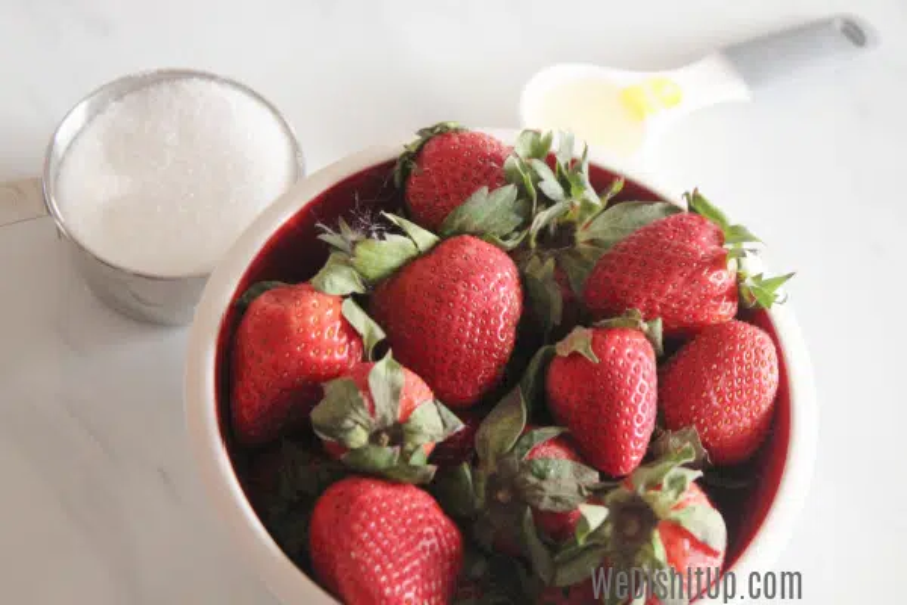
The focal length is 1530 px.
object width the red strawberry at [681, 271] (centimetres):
3.5
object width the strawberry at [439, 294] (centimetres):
4.4
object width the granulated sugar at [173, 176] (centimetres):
7.2
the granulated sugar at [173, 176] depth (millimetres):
465
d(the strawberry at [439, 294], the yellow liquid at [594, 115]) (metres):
0.175
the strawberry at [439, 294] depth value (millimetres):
369
